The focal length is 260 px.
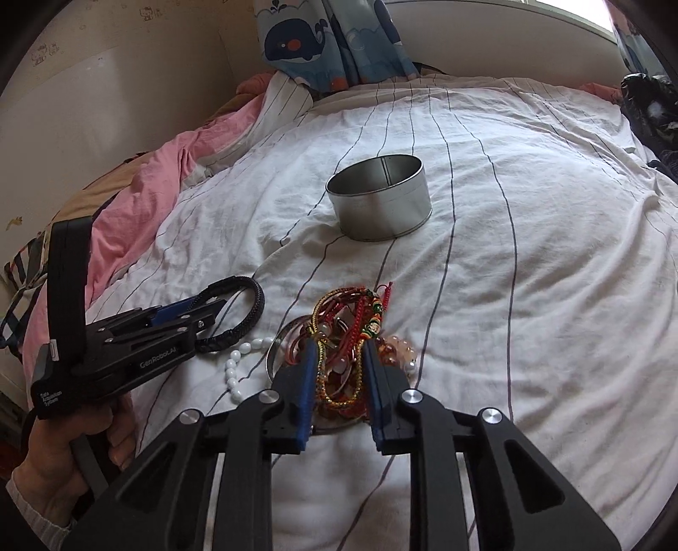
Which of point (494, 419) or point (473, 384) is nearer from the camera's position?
point (494, 419)

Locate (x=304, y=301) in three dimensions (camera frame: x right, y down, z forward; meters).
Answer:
(-0.027, 0.013, 0.199)

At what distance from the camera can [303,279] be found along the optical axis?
21.4cm

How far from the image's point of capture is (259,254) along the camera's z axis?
0.806 feet

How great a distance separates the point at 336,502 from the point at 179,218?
0.452m

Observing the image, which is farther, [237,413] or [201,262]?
[201,262]

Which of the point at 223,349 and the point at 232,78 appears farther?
the point at 232,78

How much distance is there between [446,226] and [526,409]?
0.161 metres

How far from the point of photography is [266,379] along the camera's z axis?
0.161 metres

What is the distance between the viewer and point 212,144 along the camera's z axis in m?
0.519

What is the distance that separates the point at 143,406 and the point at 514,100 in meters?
0.940

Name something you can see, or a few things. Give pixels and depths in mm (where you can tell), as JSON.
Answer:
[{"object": "tin", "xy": [379, 196], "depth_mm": 203}, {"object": "black bracelet", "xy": [241, 309]}]

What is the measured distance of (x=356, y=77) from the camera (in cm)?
73.4

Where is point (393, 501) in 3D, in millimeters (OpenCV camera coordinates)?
(24, 96, 84)

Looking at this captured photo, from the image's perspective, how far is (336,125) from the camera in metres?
0.586

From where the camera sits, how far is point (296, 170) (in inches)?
14.70

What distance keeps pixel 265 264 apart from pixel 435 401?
0.186 m

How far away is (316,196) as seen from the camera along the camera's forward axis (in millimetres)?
318
